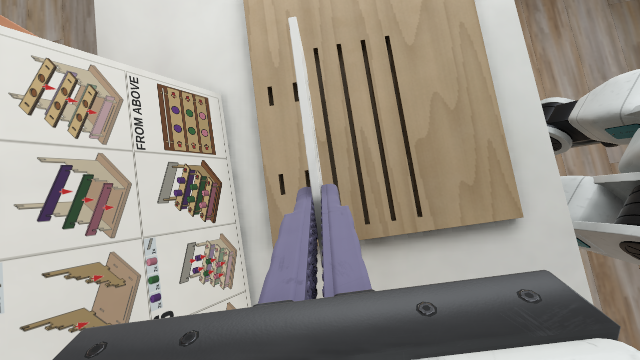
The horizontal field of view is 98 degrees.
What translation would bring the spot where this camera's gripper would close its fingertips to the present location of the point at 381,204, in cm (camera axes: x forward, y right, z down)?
(19.8, 9.0, 2.0)

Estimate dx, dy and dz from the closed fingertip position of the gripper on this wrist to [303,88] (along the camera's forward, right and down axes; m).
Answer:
(-0.016, -0.011, -0.078)

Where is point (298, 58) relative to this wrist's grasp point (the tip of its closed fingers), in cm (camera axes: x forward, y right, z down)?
(-1.3, -1.4, -10.0)

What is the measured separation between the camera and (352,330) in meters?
0.06

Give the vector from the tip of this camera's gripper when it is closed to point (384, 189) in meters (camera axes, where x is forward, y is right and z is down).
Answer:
(0.200, 0.095, -0.001)

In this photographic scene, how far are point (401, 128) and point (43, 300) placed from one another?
0.44 m

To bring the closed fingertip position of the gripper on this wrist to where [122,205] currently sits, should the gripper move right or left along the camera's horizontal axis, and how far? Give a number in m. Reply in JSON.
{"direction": "left", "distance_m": 0.214}

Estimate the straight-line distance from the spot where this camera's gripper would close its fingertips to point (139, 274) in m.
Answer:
0.23

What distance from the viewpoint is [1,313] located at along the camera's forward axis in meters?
0.22

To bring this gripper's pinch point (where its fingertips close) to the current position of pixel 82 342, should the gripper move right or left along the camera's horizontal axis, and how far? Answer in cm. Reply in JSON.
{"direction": "left", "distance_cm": 6.2}

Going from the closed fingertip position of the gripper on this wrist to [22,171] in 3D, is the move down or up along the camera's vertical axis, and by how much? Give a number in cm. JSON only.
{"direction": "up", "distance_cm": 2.3}

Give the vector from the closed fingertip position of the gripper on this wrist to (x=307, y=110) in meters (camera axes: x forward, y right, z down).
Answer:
(-0.018, -0.008, -0.063)

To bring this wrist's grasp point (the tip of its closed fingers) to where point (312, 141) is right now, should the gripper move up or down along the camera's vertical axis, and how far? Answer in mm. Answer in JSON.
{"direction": "up", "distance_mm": 41}

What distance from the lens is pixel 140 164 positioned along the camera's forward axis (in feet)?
1.07

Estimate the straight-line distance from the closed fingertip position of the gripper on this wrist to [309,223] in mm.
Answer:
62

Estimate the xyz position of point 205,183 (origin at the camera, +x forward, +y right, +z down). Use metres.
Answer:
(0.394, -0.162, 0.005)

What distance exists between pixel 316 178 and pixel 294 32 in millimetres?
105

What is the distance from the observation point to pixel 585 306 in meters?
0.06

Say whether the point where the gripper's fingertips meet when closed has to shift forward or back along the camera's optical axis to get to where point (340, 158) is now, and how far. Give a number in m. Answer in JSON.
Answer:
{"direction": "forward", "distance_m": 0.209}

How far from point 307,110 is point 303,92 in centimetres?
1.3
